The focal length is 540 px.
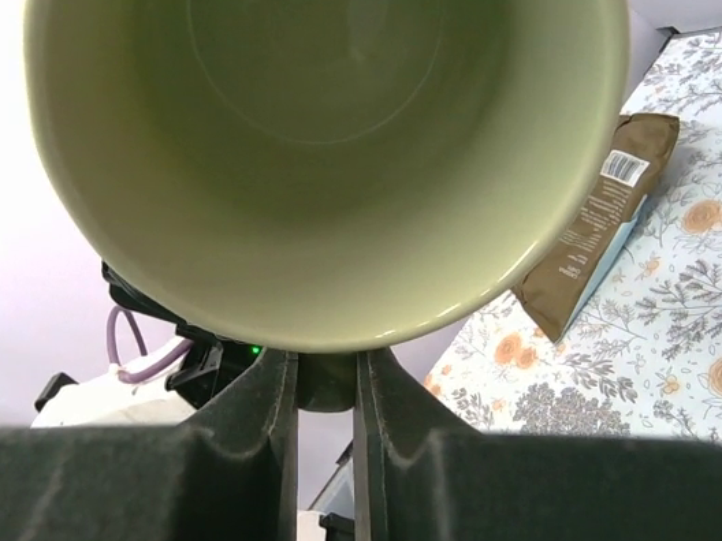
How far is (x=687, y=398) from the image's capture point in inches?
18.47

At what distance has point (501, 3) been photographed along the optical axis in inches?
4.46

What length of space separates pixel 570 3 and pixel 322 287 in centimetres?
6.7

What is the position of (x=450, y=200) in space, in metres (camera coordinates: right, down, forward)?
(0.020, -0.016, 0.121)

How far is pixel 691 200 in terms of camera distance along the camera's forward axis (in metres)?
0.578

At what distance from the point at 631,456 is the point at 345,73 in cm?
14.6

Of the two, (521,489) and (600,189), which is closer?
(521,489)

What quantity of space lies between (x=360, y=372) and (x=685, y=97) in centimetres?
72.8

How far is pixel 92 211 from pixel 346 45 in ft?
0.323

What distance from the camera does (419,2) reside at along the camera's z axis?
14.6 cm

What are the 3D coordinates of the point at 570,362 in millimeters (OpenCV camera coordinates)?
(230, 101, 599)

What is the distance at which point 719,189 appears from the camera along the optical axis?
1.816 ft

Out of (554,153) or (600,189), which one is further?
(600,189)

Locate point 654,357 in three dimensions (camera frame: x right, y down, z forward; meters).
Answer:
(0.276, 0.081, 0.516)

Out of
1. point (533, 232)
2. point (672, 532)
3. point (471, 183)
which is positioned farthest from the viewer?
point (471, 183)

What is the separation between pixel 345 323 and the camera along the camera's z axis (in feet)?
0.335

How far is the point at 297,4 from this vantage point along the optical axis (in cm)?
14.9

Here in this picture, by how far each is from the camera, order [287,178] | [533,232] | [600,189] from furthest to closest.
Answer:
[600,189] → [287,178] → [533,232]

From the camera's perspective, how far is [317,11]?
0.152 m

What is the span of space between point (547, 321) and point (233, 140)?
57.9cm

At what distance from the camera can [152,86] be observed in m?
0.116

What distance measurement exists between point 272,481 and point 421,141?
103 mm

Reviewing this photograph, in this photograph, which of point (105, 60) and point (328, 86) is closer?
point (105, 60)
